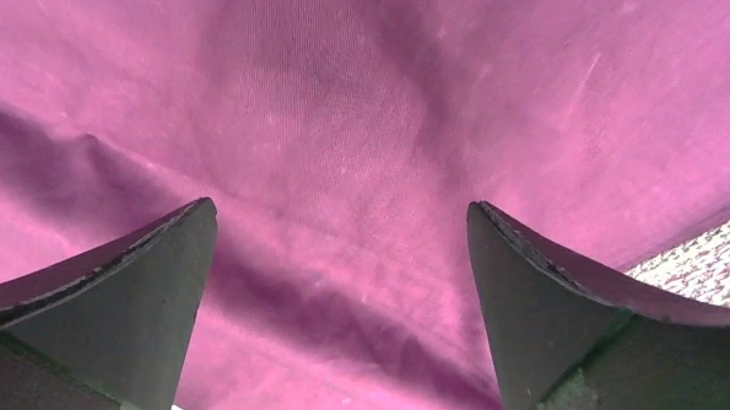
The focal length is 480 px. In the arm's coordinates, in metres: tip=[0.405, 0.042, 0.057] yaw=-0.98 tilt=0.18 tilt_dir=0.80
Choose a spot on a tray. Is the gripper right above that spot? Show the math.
Tray: pixel (720, 254)
Spot straight below the gripper: (351, 129)
Gap right in the image ≈ 0.157 m
Gap up in the image ≈ -0.055 m
Image right, in the arm's axes = (cos(yaw), sin(yaw)) = (cos(-0.98), sin(-0.98)) = (0.557, -0.830)
Image up, in the arm's axes = (-sin(yaw), cos(yaw)) = (0.830, 0.557)
Move = gap right × image right + gap up × image up = 0.157 × (0.557, -0.830) + (-0.055) × (0.830, 0.557) = (0.042, -0.161) m
Target = tip + move = (0.405, 0.042) + (0.042, -0.161) = (0.447, -0.119) m
Distance to move = √(0.042² + (-0.161)²) = 0.166 m
Lined up (within 0.02 m)? 0.166 ≥ 0.02, so no
